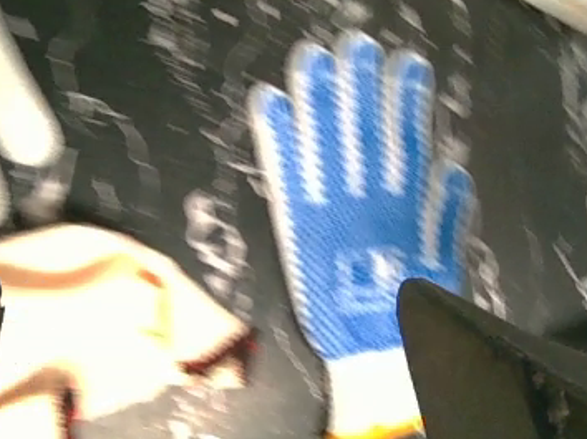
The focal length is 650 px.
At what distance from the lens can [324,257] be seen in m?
0.356

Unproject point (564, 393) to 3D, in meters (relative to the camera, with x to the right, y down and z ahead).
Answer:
(0.034, 0.022, 0.088)

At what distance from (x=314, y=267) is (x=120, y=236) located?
0.381 feet

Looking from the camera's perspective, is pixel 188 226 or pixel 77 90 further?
pixel 188 226

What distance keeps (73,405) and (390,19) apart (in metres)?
0.273

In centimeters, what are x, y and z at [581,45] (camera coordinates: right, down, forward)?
(19.9, -12.2, 48.0)

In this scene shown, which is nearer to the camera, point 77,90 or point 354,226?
point 77,90

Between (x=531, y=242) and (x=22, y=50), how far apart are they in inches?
13.53

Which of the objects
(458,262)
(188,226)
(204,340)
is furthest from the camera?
(458,262)

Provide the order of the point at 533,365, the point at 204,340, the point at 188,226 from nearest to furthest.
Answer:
the point at 533,365
the point at 204,340
the point at 188,226

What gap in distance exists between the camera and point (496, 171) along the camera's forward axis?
437mm

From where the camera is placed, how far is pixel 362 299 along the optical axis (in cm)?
36.9

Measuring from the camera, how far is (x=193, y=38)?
31.7 centimetres

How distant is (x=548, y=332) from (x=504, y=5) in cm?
22.0

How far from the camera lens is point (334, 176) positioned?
14.21 inches

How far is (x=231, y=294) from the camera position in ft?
1.092

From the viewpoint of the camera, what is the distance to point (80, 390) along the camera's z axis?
27.5cm

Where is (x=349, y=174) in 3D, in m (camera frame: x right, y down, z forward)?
(0.030, -0.025, 0.367)

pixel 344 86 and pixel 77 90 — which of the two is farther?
pixel 344 86

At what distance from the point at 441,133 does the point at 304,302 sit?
142 mm

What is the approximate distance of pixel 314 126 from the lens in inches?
13.97

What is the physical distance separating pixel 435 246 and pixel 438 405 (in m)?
0.280

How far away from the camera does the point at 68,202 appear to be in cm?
28.5
